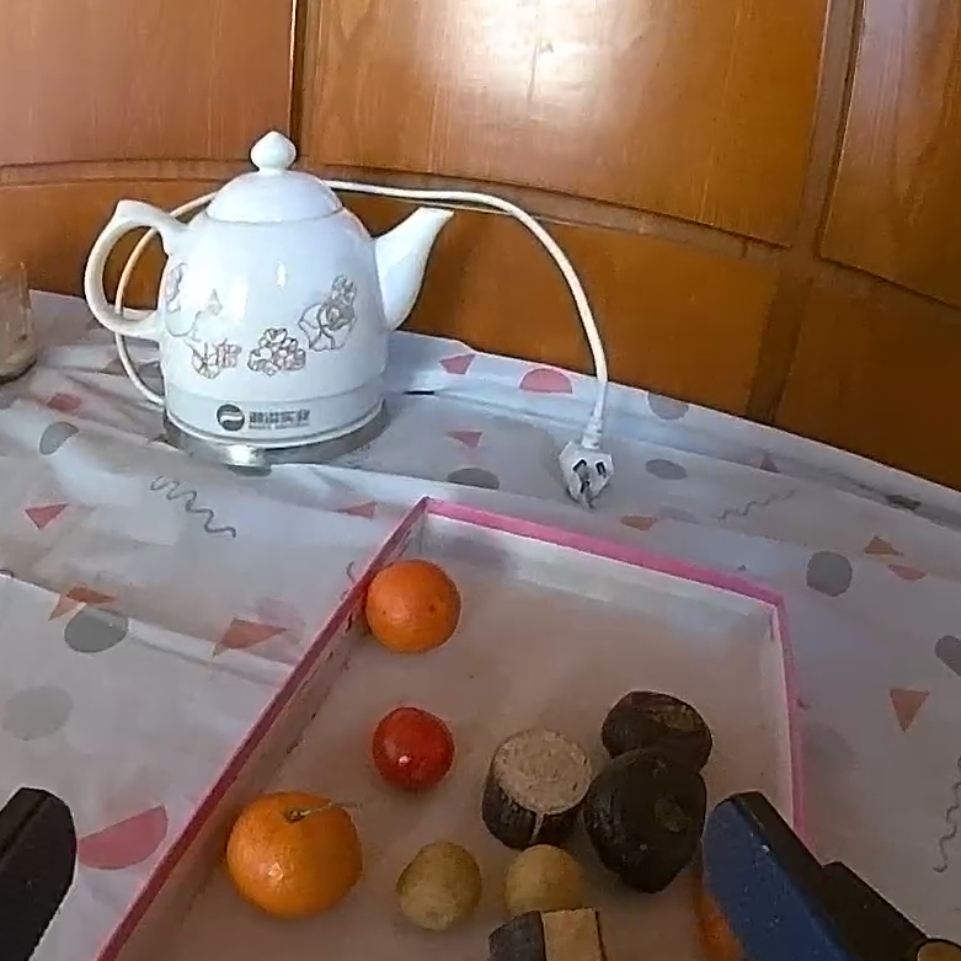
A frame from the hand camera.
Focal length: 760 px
**Question:** In a depth map from this camera where larger values mean farther, would the white electric kettle have a larger value than the red tomato located at (414, 748)?
A) yes
B) no
**Answer:** A)

**Question:** Moving the white electric kettle the greatest distance sideways to touch a side border, which border, right or left, would it touch?
A) right
B) left
**Answer:** A)

**Question:** In 'the white electric kettle is ___ the camera than the red tomato located at (414, 748)', which phrase, closer to or farther from, would make the sentence right?
A) closer to
B) farther from
**Answer:** B)

**Question:** If the image were cropped to keep only x >= width / 2, would the white electric kettle be cut out?
A) no
B) yes
**Answer:** B)

